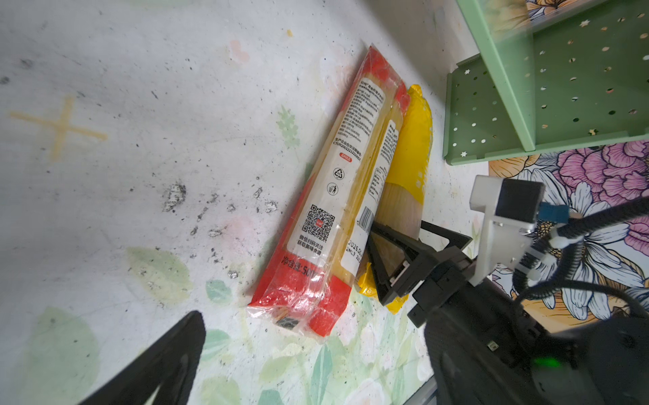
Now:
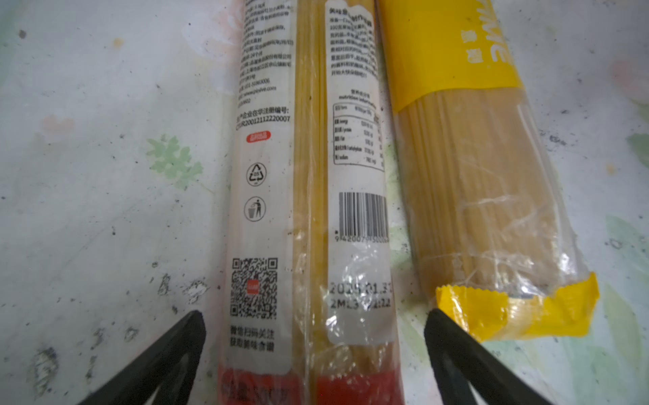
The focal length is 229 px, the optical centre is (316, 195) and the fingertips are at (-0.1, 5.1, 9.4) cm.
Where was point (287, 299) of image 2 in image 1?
[332, 236]
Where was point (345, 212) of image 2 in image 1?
[364, 215]
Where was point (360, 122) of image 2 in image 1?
[381, 182]
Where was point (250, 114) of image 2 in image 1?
[345, 143]
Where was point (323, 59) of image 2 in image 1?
[380, 144]
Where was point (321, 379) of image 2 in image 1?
[332, 276]
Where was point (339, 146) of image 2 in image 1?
[372, 187]
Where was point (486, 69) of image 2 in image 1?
[418, 192]
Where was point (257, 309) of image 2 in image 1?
[318, 234]
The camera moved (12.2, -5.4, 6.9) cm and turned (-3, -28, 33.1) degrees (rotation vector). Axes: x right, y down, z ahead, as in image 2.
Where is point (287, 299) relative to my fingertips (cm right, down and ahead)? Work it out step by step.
Match in image 1: (332, 236)
Lens distortion: small
With the camera's turn undone = (332, 236) rotated by (3, 28, -33.1) degrees = (473, 177)
Parallax in x = 473 - 287 = 186 px
Pixels from centre = 473 - 316 = 157 px
Depth = (focal length * move right - pixels from centre * move ahead) / parallax = (229 * 12.2 - 157 * 6.9) / 186 = (2793.8 - 1083.3) / 186 = 1710.5 / 186 = 9.2 cm
Right of the camera ~ -1.2 cm
Down from the camera ~ 3.9 cm
Offset = (right, down, depth) - fingertips = (-1.2, 3.9, 9.2) - (-0.1, 5.1, 9.4) = (-1.1, -1.2, -0.2) cm
If I closed now, would that point be between the fingertips? maybe
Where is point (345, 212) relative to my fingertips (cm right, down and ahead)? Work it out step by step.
Match in image 1: (364, 215)
Lens distortion: small
With the camera's turn undone = (364, 215) rotated by (3, 28, -33.1) degrees = (500, 132)
Parallax in x = 500 - 345 = 155 px
Pixels from centre = 500 - 316 = 184 px
Depth = (focal length * move right - pixels from centre * move ahead) / parallax = (229 * 12.2 - 184 * 6.9) / 155 = (2793.8 - 1269.6) / 155 = 1524.2 / 155 = 9.8 cm
Right of the camera = (x - centre x) * depth / focal length = (345 - 316) * 9.8 / 229 = 1.2 cm
Down from the camera = (y - centre y) * depth / focal length = (212 - 195) * 9.8 / 229 = 0.7 cm
Offset = (right, down, depth) - fingertips = (1.2, 0.7, 9.8) - (-0.1, 5.1, 9.4) = (1.3, -4.4, 0.4) cm
If I closed now, would that point be between the fingertips? no
